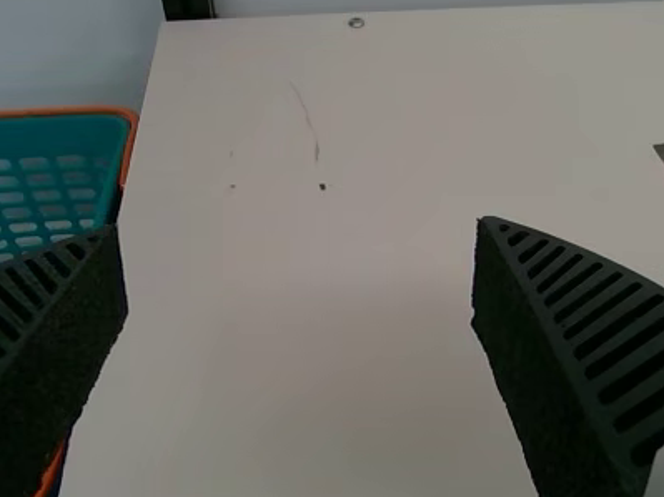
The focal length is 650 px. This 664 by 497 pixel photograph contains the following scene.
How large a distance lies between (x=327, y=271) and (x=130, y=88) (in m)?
0.407

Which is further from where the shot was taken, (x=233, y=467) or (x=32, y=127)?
(x=32, y=127)

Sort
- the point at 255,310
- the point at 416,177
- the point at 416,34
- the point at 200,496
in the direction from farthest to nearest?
the point at 416,34 → the point at 416,177 → the point at 255,310 → the point at 200,496

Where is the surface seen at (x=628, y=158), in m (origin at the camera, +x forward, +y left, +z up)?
(0.437, -0.203, 0.061)

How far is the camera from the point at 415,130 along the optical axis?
0.466 m

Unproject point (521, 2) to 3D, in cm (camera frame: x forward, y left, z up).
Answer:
(62.9, -18.8, 24.3)

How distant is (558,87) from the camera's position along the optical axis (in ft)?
1.619

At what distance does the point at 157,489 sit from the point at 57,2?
49.7 centimetres

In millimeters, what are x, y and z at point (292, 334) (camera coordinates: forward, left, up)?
(356, 22, -47)

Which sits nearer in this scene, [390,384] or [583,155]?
[390,384]

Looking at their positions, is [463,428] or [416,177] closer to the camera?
[463,428]

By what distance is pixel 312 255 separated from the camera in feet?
1.290

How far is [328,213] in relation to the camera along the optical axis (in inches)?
16.36

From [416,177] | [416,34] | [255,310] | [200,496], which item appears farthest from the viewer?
[416,34]

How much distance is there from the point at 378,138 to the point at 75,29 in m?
0.359

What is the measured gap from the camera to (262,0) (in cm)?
62.0

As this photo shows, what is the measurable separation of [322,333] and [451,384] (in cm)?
7.4

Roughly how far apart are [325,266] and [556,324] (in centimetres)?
29.1

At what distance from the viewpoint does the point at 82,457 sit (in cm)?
31.0

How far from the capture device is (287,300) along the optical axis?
37.2cm

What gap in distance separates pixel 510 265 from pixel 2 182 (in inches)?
24.31

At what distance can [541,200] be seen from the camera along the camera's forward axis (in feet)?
1.363

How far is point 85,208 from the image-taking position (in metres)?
0.635
